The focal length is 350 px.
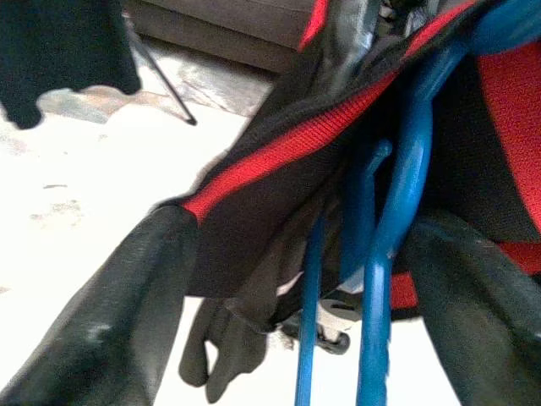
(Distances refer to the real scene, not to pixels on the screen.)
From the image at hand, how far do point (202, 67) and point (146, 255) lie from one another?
1.283m

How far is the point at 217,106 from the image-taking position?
113.8cm

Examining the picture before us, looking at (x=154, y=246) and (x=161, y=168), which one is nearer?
(x=154, y=246)

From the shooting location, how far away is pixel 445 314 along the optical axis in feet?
0.254

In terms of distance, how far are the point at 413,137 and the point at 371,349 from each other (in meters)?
0.056

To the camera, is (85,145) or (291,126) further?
(85,145)

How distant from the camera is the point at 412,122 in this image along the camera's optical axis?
89 millimetres

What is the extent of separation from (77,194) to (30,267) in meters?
0.209

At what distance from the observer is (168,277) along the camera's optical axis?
2.84 inches

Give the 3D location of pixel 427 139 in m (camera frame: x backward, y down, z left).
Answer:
(-0.087, -0.017, -0.039)

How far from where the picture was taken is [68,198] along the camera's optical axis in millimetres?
892

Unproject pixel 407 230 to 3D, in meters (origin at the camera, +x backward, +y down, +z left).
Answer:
(-0.089, 0.006, -0.034)

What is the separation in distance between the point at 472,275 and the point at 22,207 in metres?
1.034

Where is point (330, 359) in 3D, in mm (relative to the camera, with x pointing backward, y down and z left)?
(-801, 356, -133)

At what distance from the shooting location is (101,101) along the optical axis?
3.500 ft

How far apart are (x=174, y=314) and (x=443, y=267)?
2.42 inches

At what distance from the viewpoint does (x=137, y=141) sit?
1.014 m

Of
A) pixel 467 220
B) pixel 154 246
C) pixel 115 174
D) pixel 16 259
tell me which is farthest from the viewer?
pixel 115 174

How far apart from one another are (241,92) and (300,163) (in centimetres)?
116.8

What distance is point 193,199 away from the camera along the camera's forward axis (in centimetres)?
9.9

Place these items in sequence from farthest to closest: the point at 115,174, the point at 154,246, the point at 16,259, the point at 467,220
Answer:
the point at 115,174
the point at 16,259
the point at 467,220
the point at 154,246

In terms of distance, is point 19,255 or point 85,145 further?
point 85,145

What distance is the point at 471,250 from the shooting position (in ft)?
0.228
